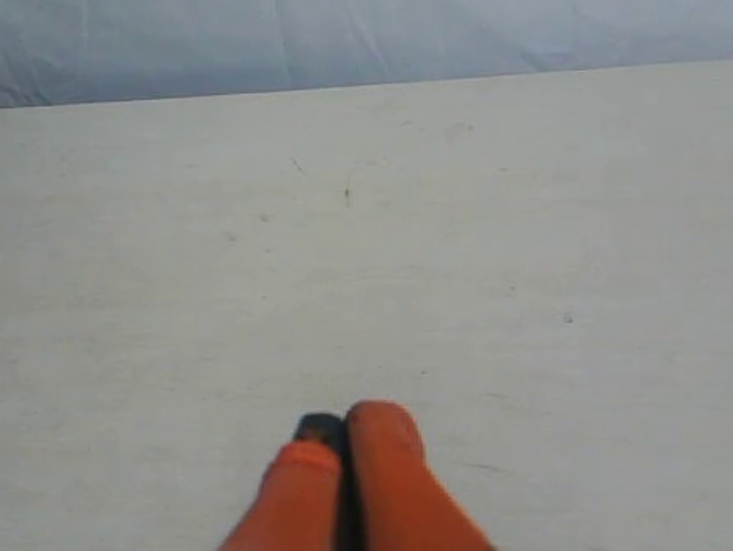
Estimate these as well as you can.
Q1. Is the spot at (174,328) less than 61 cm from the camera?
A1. yep

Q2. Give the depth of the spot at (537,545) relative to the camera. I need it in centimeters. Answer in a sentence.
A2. The camera depth at the spot at (537,545) is 30.9 cm.

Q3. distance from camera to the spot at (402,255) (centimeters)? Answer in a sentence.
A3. The spot at (402,255) appears at a camera distance of 46.8 cm.

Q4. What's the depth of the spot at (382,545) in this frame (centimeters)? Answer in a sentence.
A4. The spot at (382,545) sits 8.3 cm from the camera.

